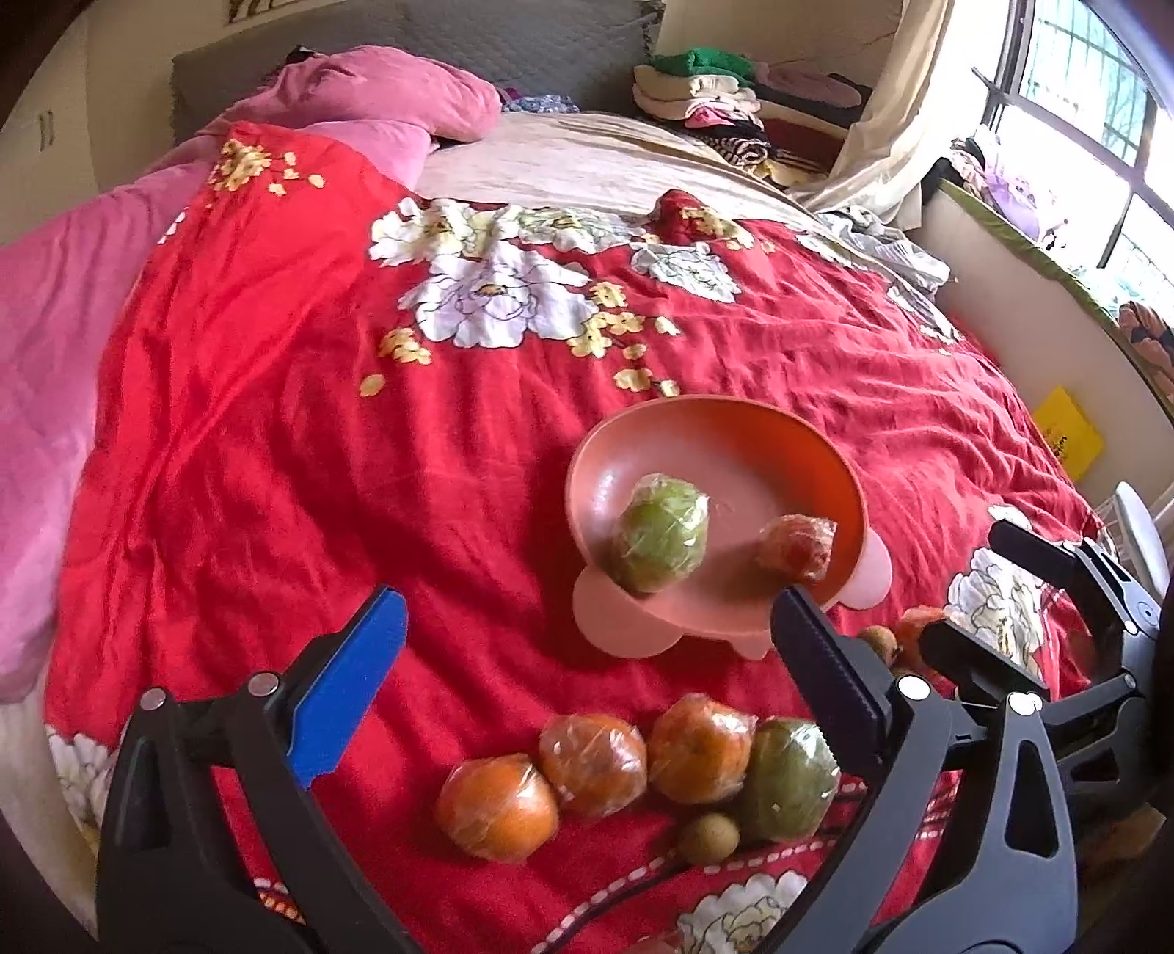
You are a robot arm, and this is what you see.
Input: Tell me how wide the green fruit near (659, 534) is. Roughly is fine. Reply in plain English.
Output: I'd say 40 millimetres.
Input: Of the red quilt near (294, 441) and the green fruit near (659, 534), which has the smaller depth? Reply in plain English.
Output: The green fruit sits closer.
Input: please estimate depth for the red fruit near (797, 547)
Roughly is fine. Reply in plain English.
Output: Around 191 millimetres.
